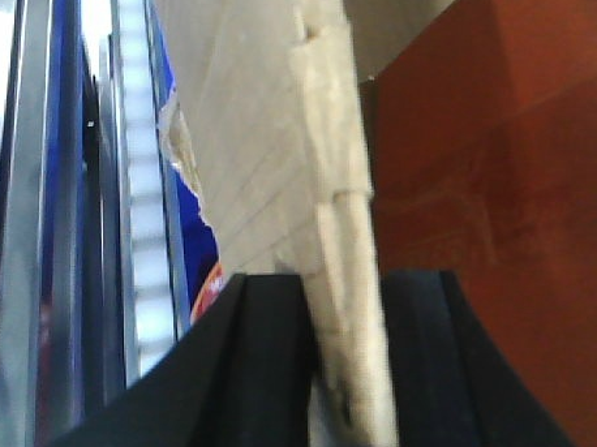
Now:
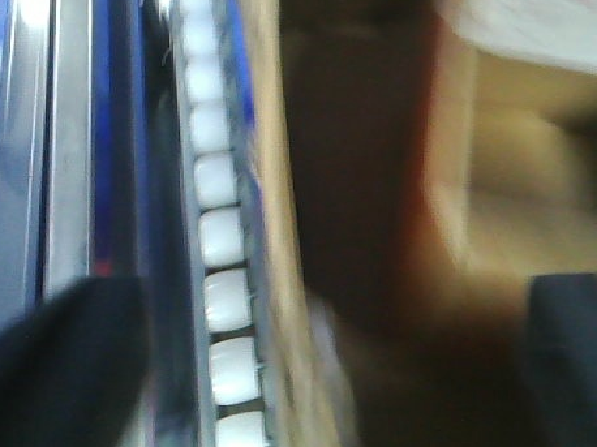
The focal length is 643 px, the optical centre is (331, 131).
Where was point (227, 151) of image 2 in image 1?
[158, 235]
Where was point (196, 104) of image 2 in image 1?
[133, 198]
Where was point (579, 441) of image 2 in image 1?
on the gripper
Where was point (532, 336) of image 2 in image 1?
on the gripper
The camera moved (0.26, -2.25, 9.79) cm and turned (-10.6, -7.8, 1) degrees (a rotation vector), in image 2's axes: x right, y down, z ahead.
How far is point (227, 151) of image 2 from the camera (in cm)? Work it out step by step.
In image 1: (158, 235)
Lens distortion: small
Corrected for the turn = (158, 235) rotated by (10.6, 7.8, -1) degrees = (252, 116)
Shift in y = 116 − 151 = -35 px
Pixels from centre = 116 − 131 = -15 px
Depth = (focal length × move down − pixels from centre × move ahead) ÷ shift = (643 × (-2.25) − (-15) × 9.79) ÷ (-35) = (-1446.75 − (-146.85)) ÷ (-35) = -1299.9 ÷ (-35) = 37.1 cm
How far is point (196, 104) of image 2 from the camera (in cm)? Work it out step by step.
In image 1: (133, 198)
Lens distortion: small
Corrected for the turn = (133, 198) rotated by (10.6, 7.8, -1) degrees = (226, 81)
Shift in x = 226 − 196 = 30 px
Pixels from centre = 226 − 331 = -105 px
Depth = (focal length × move right − pixels from centre × move ahead) ÷ shift = (643 × 0.26 − (-105) × 9.79) ÷ 30 = (167.18 − (-1027.95)) ÷ 30 = 1195.13 ÷ 30 = 39.8 cm
